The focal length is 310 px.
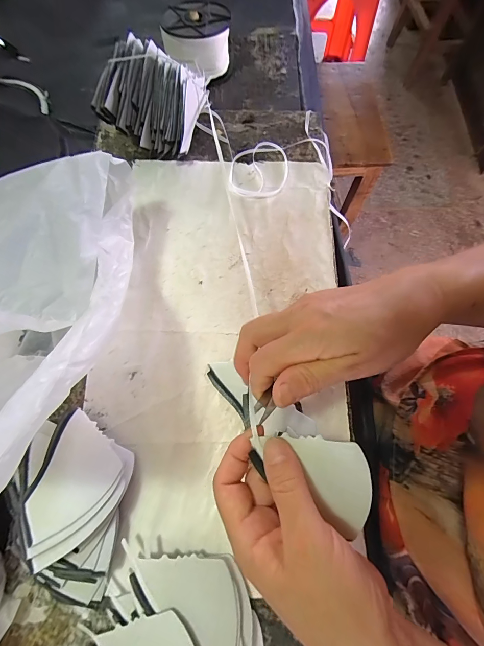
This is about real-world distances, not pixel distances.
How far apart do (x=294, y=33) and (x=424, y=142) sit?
4.016ft

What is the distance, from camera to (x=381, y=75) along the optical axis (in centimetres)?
155.4

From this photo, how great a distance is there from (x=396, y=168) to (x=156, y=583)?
1.579m

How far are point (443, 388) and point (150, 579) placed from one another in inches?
13.08

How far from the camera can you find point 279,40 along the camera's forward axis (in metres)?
0.478

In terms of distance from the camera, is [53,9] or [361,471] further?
[53,9]

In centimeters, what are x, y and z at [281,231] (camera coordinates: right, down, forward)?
(4.6, -10.6, 36.1)

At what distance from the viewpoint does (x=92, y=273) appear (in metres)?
0.243

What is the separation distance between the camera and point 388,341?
0.196m

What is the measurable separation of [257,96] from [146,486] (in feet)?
1.638

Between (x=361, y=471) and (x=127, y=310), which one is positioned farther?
(x=127, y=310)

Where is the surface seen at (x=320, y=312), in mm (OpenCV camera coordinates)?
(53, -7, 212)

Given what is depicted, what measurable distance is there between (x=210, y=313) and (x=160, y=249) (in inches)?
3.84

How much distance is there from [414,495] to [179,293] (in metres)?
0.320

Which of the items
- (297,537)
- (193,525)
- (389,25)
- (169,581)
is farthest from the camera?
(389,25)

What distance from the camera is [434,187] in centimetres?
131.3

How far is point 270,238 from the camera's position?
35.7 cm

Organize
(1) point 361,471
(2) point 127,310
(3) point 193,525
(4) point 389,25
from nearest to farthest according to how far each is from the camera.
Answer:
1. (1) point 361,471
2. (3) point 193,525
3. (2) point 127,310
4. (4) point 389,25

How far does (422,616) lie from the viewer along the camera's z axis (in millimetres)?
331

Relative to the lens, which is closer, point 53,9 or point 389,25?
point 53,9

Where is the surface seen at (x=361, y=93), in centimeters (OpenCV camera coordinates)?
(30.4, -58.2, 79.0)

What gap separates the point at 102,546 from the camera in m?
0.239

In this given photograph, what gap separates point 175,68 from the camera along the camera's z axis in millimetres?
336
